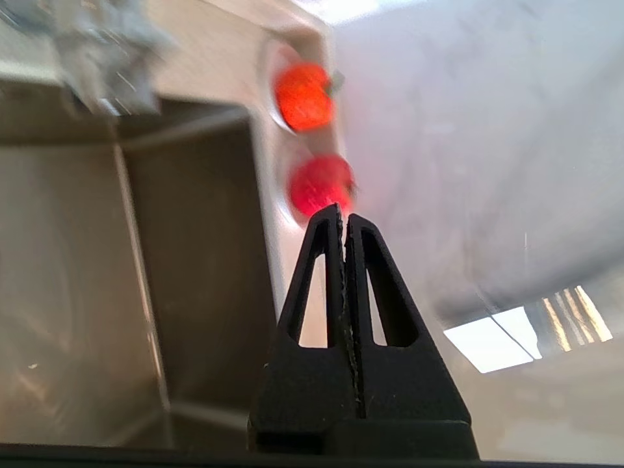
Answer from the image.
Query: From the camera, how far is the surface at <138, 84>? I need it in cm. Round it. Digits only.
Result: 25
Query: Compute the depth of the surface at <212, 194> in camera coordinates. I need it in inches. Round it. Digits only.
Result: 21
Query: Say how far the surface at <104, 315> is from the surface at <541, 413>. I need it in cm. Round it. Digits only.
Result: 55
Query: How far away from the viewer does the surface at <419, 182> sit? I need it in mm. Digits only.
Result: 536
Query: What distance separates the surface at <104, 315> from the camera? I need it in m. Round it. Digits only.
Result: 0.52
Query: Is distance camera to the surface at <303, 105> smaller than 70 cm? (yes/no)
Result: Yes
